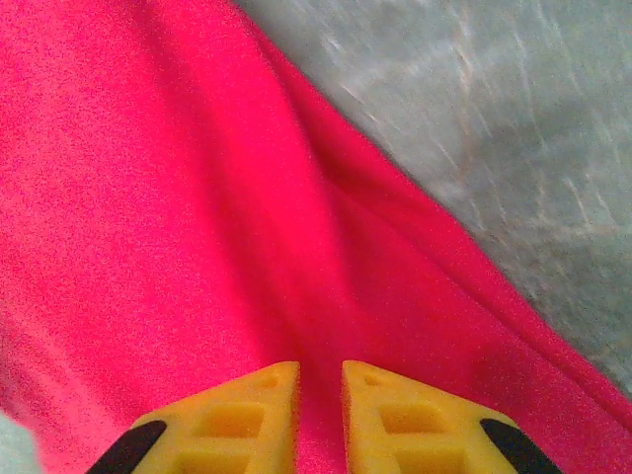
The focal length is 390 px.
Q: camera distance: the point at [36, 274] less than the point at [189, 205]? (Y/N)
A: N.
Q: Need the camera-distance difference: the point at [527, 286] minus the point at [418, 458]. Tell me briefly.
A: My estimate is 4.0 cm.
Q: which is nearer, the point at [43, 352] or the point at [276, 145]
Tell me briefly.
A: Closer: the point at [276, 145]
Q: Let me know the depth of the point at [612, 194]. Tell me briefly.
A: Its depth is about 8.6 cm.
